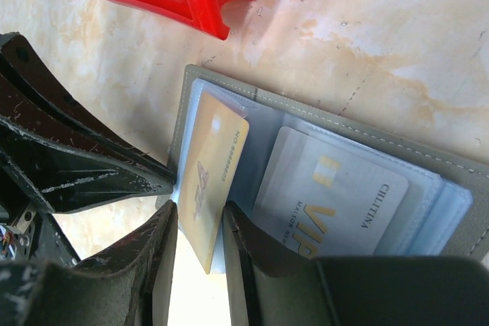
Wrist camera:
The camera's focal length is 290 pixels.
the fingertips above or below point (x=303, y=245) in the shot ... above
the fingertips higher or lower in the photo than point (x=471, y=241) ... higher
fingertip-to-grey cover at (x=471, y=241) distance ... 10.9 cm
